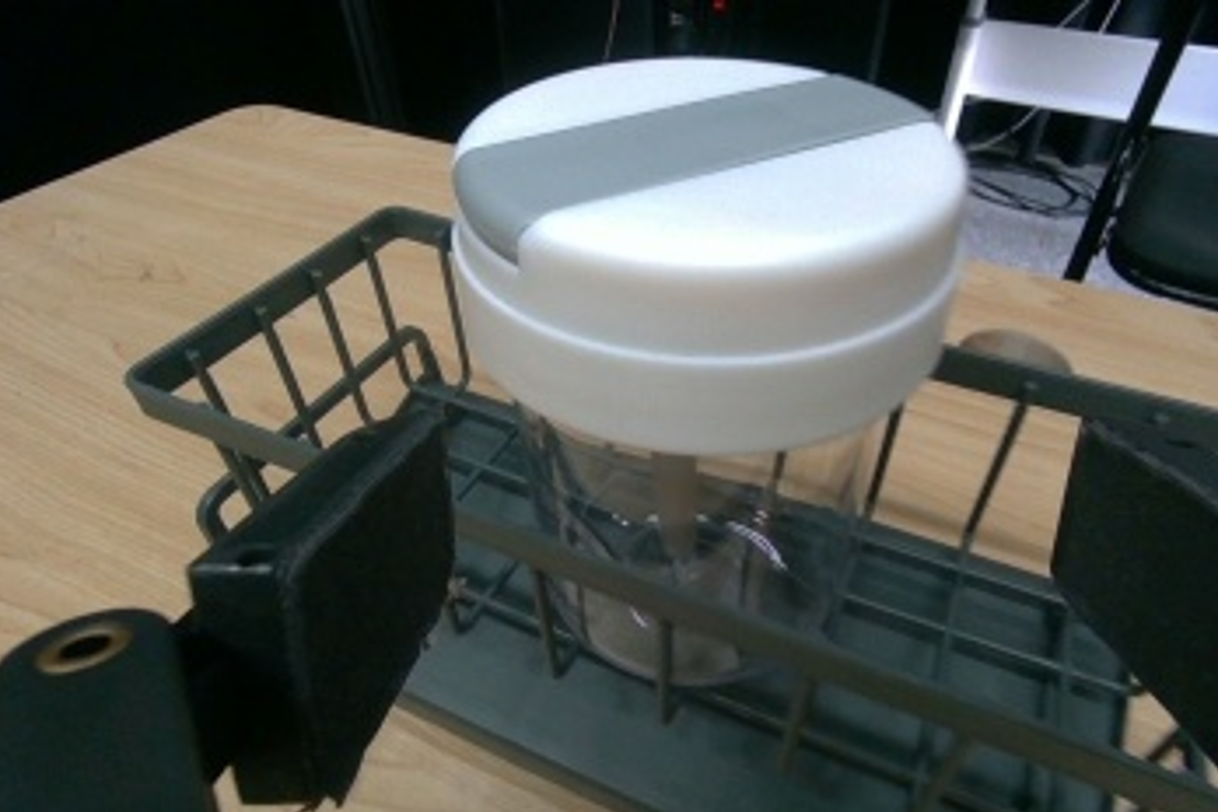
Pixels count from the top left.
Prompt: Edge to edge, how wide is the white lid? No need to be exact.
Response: Best guess: 7 cm.

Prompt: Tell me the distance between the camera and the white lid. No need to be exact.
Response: It's roughly 10 cm from the lens.

